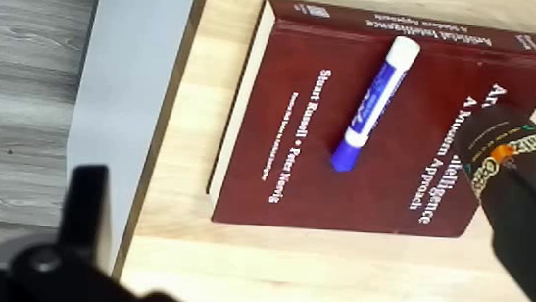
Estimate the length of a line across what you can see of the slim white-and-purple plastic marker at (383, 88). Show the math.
Real size ≈ 12.1 cm
Edges: (339, 171), (410, 39)
Size in the image = √((410 − 339)² + (171 − 39)²) = 150 px
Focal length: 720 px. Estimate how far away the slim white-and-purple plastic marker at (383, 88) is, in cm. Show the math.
Depth = focal length × real size ÷ size in the image = 720 × 12.1 ÷ 150 = 58.1 cm
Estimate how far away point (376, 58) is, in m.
0.54
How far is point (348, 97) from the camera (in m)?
0.56
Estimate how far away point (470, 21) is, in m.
0.57
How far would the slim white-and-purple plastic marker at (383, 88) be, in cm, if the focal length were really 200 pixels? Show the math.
Depth = focal length × real size ÷ size in the image = 200 × 12.1 ÷ 150 = 16.1 cm
